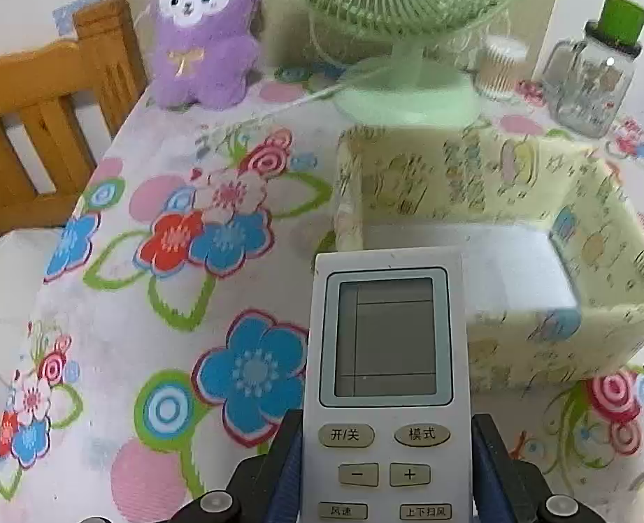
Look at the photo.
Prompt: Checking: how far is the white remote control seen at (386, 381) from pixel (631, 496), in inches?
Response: roughly 9.7 in

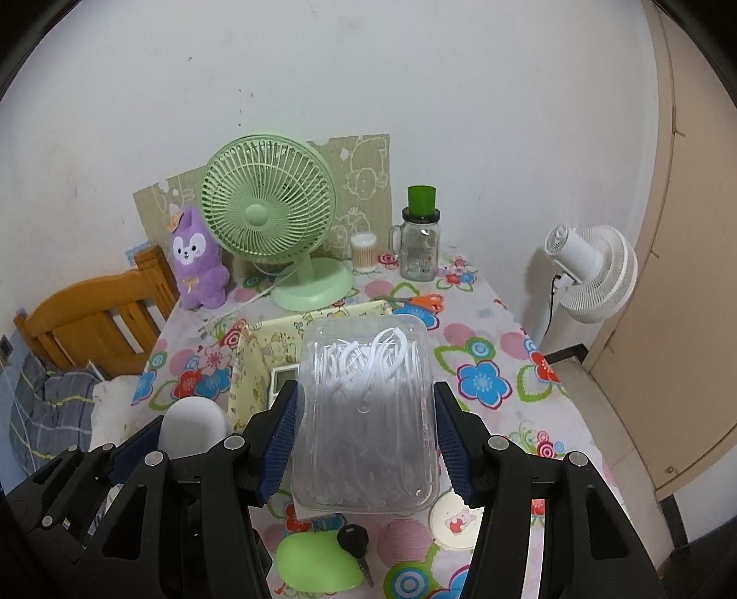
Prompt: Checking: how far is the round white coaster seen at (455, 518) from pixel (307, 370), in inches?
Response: roughly 9.7 in

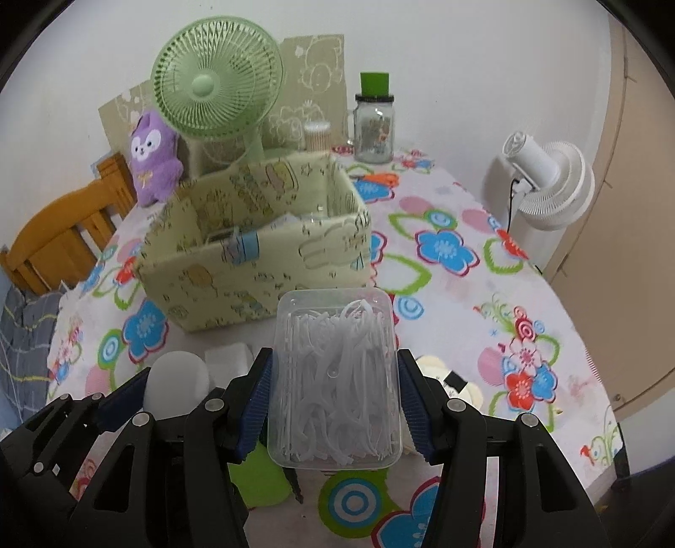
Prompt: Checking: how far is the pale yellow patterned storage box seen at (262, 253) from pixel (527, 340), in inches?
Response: roughly 10.2 in

